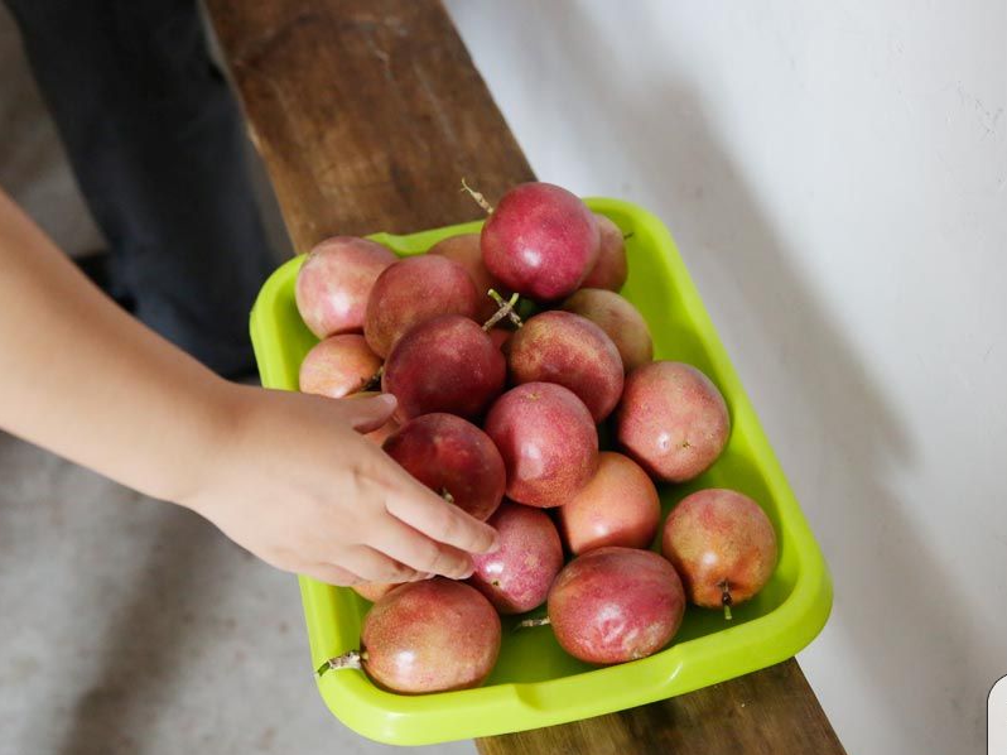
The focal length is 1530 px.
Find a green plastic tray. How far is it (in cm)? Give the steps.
Position in the image: (538, 654)
Edges: (319, 681), (765, 439)
Span in the image = √((765 - 319)² + (681 - 439)²) = 507 px
Actual span ≈ 24.0 cm
Depth = focal length · actual span / span in the image = 1530 · 24.0 / 507 = 72.4 cm
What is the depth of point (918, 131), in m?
0.73
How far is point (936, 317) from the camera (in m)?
0.75
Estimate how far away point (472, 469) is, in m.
0.69
